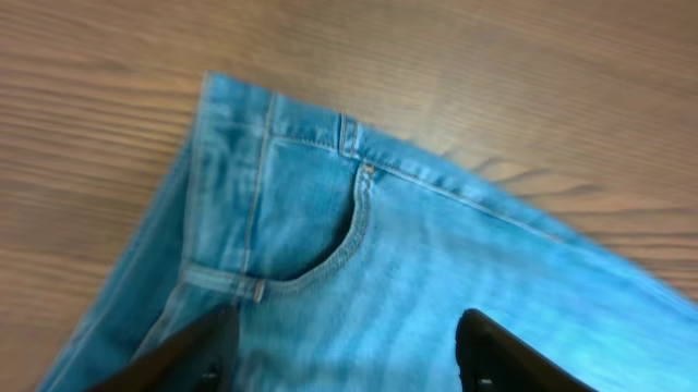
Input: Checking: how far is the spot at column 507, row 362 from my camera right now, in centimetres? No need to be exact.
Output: 7 cm
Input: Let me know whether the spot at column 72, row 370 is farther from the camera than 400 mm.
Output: No
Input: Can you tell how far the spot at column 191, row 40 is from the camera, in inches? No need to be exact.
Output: 9 in
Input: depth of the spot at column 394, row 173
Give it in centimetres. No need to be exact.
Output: 23 cm
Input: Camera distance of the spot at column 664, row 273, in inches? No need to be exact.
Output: 10 in
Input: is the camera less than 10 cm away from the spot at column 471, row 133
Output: No
